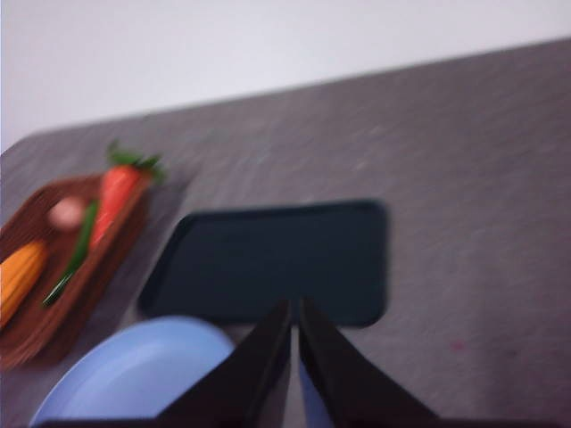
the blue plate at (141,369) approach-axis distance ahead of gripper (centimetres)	20.3
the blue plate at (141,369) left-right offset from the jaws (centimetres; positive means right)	-14.5
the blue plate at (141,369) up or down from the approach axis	down
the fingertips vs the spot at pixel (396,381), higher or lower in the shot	higher
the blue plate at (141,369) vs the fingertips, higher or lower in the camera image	lower
